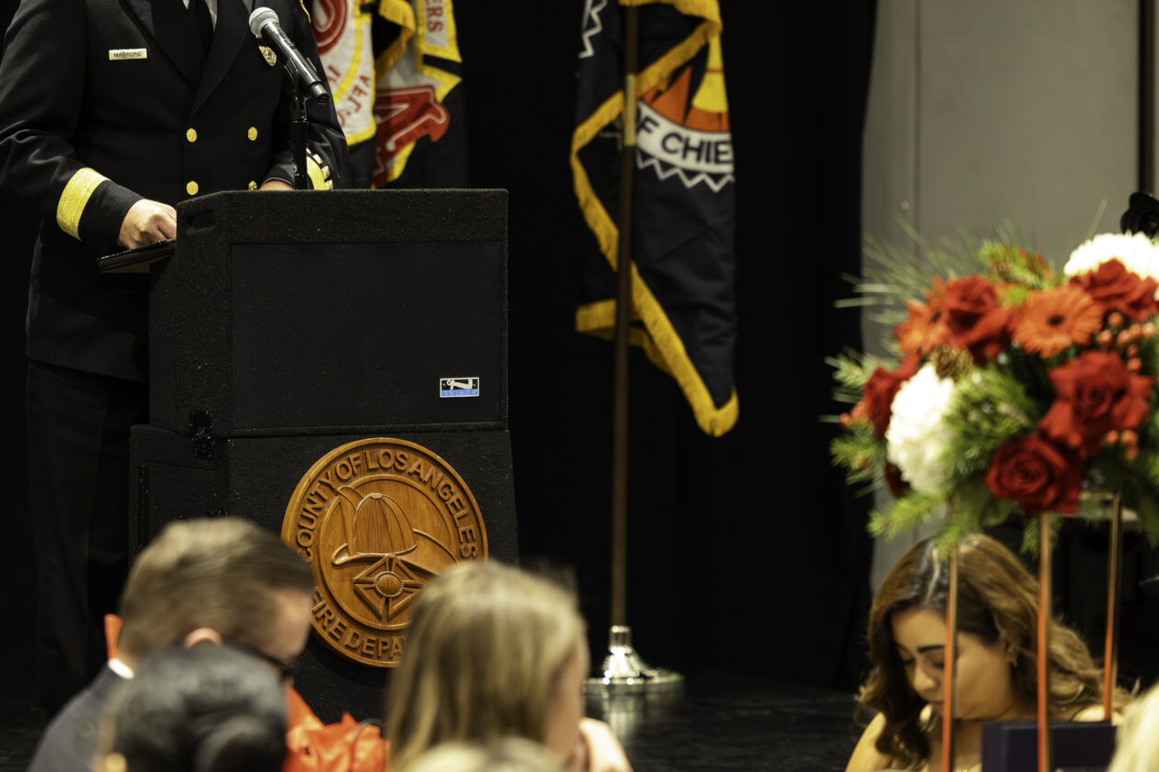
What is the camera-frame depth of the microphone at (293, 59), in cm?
698.0
